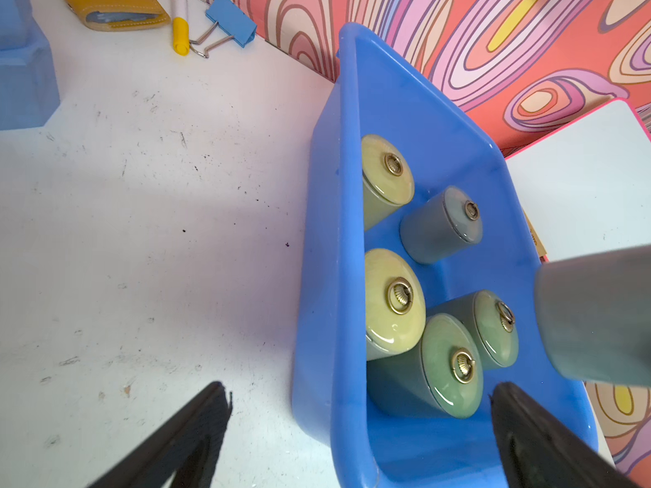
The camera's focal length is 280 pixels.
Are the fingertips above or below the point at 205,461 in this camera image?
above
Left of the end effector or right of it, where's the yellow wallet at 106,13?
left
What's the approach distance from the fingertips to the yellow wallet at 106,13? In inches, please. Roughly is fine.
10 inches
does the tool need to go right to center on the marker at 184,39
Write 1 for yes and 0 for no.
0
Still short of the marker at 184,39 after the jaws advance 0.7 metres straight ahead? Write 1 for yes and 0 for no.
0
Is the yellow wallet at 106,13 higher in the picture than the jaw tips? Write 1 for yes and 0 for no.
1
